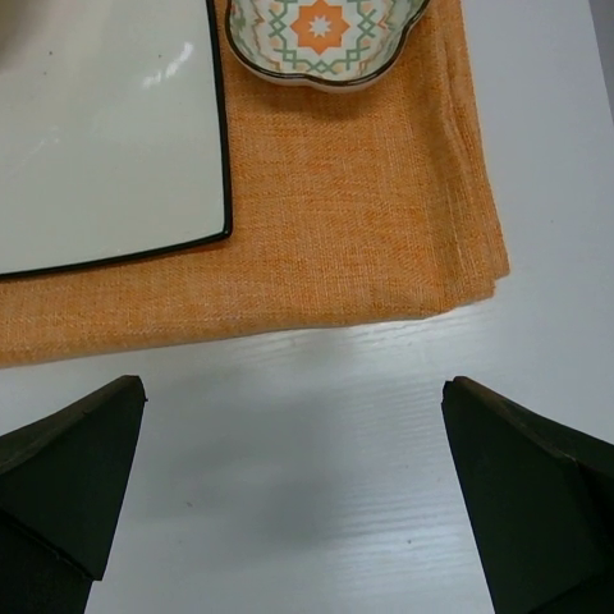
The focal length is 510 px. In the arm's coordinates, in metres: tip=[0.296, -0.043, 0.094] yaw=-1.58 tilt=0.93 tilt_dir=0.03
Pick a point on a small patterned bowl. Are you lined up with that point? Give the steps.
Small patterned bowl: at (330, 45)
Going straight down, the gripper lands at: (306, 369)
Offset right in the picture ≈ 0.015 m
Offset up in the picture ≈ 0.167 m
Picture right, in the arm's axes = (cos(yaw), sin(yaw)) = (cos(-1.58), sin(-1.58)) = (-0.009, -1.000)
Picture up, in the arm's axes = (-sin(yaw), cos(yaw)) = (1.000, -0.009)
Move = offset right × picture right + offset up × picture up = 0.015 × (-0.009, -1.000) + 0.167 × (1.000, -0.009) = (0.167, -0.017) m
New position = tip + move = (0.296, -0.043) + (0.167, -0.017) = (0.463, -0.060) m
Length of the move = √(0.167² + (-0.017)²) = 0.168 m
Lined up (within 0.02 m)? 0.168 ≥ 0.02, so no
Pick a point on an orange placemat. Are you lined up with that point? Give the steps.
Orange placemat: at (366, 223)
Going straight down, the gripper lands at: (306, 369)
Offset right in the picture ≈ 0.032 m
Offset up in the picture ≈ 0.073 m
Picture right, in the arm's axes = (cos(yaw), sin(yaw)) = (cos(-1.58), sin(-1.58)) = (-0.009, -1.000)
Picture up, in the arm's axes = (-sin(yaw), cos(yaw)) = (1.000, -0.009)
Move = offset right × picture right + offset up × picture up = 0.032 × (-0.009, -1.000) + 0.073 × (1.000, -0.009) = (0.073, -0.033) m
New position = tip + move = (0.296, -0.043) + (0.073, -0.033) = (0.369, -0.076) m
Length of the move = √(0.073² + (-0.033)²) = 0.080 m
Lined up (within 0.02 m)? 0.080 ≥ 0.02, so no
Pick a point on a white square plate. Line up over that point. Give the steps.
White square plate: at (54, 140)
Going straight down, the gripper lands at: (306, 369)
Offset right in the picture ≈ -0.127 m
Offset up in the picture ≈ 0.119 m
Picture right, in the arm's axes = (cos(yaw), sin(yaw)) = (cos(-1.58), sin(-1.58)) = (-0.009, -1.000)
Picture up, in the arm's axes = (-sin(yaw), cos(yaw)) = (1.000, -0.009)
Move = offset right × picture right + offset up × picture up = -0.127 × (-0.009, -1.000) + 0.119 × (1.000, -0.009) = (0.120, 0.126) m
New position = tip + move = (0.296, -0.043) + (0.120, 0.126) = (0.416, 0.083) m
Length of the move = √(0.120² + 0.126²) = 0.174 m
Lined up before moving (within 0.02 m)? 0.174 ≥ 0.02, so no
